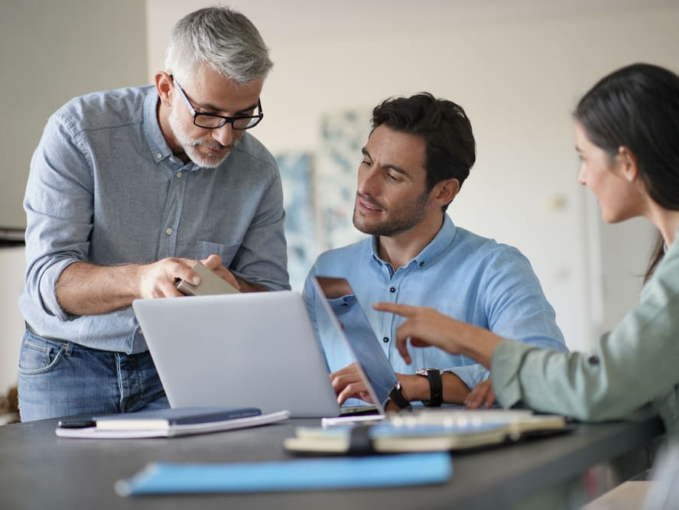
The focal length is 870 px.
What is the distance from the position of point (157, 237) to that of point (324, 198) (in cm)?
438

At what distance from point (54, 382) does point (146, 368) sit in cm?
20

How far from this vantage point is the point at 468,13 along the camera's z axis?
5.78 meters

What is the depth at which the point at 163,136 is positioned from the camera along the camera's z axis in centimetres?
212

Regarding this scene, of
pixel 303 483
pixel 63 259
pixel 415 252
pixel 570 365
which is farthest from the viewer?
pixel 415 252

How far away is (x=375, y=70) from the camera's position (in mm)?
6340

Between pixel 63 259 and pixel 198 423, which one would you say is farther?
pixel 63 259

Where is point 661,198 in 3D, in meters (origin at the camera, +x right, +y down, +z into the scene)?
(0.53, -0.09, 1.42)

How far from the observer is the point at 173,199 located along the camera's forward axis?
6.95 ft

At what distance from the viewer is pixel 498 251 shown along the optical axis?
6.93ft

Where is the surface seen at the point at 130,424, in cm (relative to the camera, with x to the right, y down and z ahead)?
(-33, 27, 138)

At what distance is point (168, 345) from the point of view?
1.56m

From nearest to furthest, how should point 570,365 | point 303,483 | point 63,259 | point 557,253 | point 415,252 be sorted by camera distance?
point 303,483 < point 570,365 < point 63,259 < point 415,252 < point 557,253

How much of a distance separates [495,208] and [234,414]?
4881 millimetres

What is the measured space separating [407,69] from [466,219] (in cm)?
115

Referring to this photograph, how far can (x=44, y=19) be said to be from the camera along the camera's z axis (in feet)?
11.1

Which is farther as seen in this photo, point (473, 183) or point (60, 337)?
point (473, 183)

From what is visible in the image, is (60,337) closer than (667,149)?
No

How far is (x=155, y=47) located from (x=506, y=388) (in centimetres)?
561

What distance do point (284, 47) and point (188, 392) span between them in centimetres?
525

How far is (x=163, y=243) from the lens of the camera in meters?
2.10

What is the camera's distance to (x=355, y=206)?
2.24 meters

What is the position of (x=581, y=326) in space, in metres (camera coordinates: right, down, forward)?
(1.62, 0.48, 5.84)
